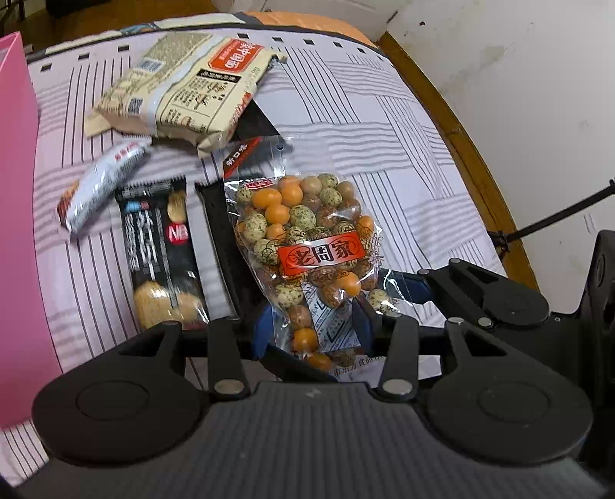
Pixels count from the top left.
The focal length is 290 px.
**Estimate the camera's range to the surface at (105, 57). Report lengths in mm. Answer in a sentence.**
In this image, the depth of the surface at (105, 57) is roughly 221 millimeters.

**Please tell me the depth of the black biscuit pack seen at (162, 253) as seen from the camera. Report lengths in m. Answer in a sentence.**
The camera sees the black biscuit pack seen at (162, 253) at a depth of 0.186 meters.

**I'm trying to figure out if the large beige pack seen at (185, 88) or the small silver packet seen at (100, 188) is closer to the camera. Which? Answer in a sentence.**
From the camera's viewpoint, the closer of the large beige pack seen at (185, 88) and the small silver packet seen at (100, 188) is the small silver packet.

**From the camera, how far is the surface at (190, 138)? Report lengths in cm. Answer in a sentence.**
The surface at (190, 138) sits 20.4 centimeters from the camera.

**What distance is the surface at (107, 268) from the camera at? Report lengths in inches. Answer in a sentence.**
The depth of the surface at (107, 268) is 6.8 inches.

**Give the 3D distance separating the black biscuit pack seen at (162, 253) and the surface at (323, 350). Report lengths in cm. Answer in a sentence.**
The 3D distance between the black biscuit pack seen at (162, 253) and the surface at (323, 350) comes to 13.0 centimeters.

